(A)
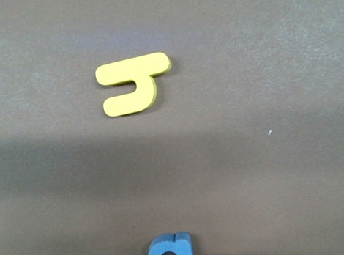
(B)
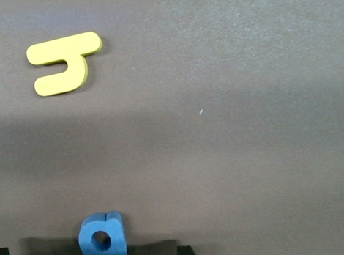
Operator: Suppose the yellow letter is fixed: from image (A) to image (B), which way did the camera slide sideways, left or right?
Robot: Right
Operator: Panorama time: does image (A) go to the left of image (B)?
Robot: Yes
